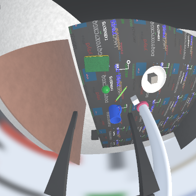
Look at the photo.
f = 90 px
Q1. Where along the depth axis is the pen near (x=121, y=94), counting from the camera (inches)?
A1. 19.6 inches or so.

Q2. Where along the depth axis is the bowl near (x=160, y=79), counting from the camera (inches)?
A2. 16.6 inches or so.

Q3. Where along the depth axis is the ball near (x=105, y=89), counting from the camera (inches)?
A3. 17.4 inches or so.

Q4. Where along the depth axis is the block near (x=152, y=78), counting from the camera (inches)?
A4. 15.2 inches or so.

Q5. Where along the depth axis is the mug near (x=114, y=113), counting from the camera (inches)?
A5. 19.4 inches or so.

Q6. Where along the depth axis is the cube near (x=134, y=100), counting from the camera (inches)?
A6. 19.2 inches or so.

